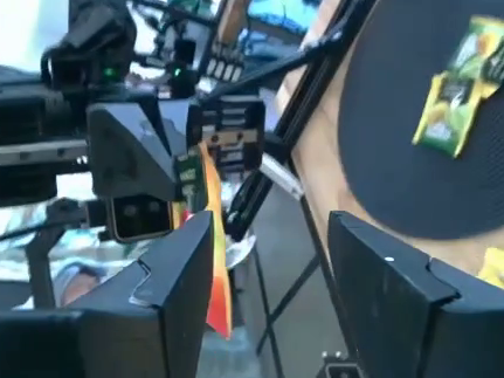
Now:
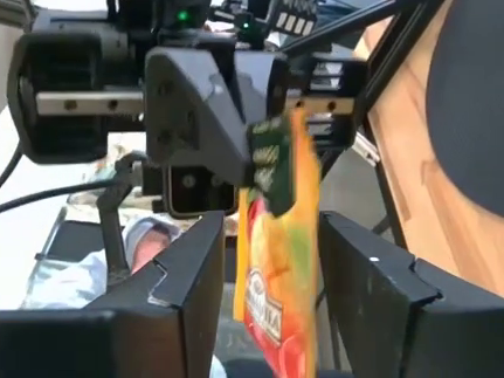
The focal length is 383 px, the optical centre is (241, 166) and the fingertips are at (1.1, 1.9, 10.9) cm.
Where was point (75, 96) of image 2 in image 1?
[27, 148]
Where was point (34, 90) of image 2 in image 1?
out of view
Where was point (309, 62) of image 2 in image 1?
[218, 104]
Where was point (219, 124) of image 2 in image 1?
[151, 158]
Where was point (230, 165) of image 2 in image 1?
[164, 187]
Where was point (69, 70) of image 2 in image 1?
[19, 127]
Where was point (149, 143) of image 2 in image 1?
[95, 179]
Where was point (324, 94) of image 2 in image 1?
[233, 127]
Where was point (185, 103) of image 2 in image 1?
[122, 145]
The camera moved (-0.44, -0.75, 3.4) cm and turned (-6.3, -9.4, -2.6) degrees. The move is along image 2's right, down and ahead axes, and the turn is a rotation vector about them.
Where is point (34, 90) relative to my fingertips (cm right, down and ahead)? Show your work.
Match in image 1: out of view, so can't triangulate
Depth ≈ 17.6 cm
Right of the camera = (x - centre x) * depth / focal length = (34 - 241) * 17.6 / 383 = -9.5 cm
Down from the camera = (y - centre y) * depth / focal length = (90 - 166) * 17.6 / 383 = -3.5 cm
From the fingertips = (right, down, depth) - fingertips = (-9.5, -3.5, 17.6) - (1.1, 1.9, 10.9) = (-10.6, -5.4, 6.7) cm
Between the fingers? no
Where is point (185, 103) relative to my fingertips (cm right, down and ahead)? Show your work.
Match in image 1: (122, 145)
Lens distortion: small
Corrected for the turn = (122, 145) rotated by (6.3, 9.4, 2.6) degrees = (189, 100)
Disparity in x = 189 - 185 = 4 px, too small to triangulate
Depth ≈ 17.7 cm
Right of the camera = (x - centre x) * depth / focal length = (185 - 241) * 17.7 / 383 = -2.6 cm
Down from the camera = (y - centre y) * depth / focal length = (103 - 166) * 17.7 / 383 = -2.9 cm
From the fingertips = (right, down, depth) - fingertips = (-2.6, -2.9, 17.7) - (1.1, 1.9, 10.9) = (-3.7, -4.8, 6.8) cm
Between the fingers? no
